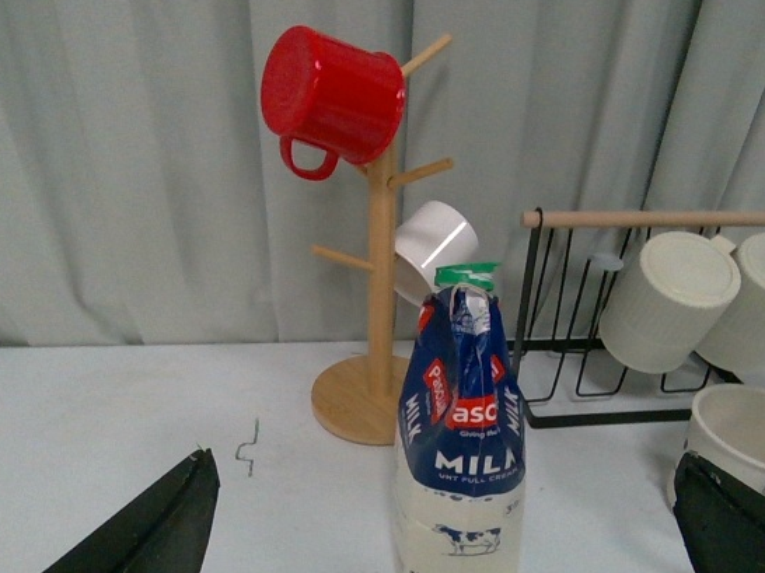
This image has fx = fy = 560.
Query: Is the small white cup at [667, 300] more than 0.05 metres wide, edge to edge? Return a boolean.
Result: True
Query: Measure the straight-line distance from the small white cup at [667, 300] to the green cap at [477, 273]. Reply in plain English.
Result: The real-world distance between the small white cup at [667, 300] and the green cap at [477, 273] is approximately 0.204 metres.
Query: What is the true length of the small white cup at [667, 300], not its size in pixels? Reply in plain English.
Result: Taking its longest dimension, the small white cup at [667, 300] measures about 0.124 metres.
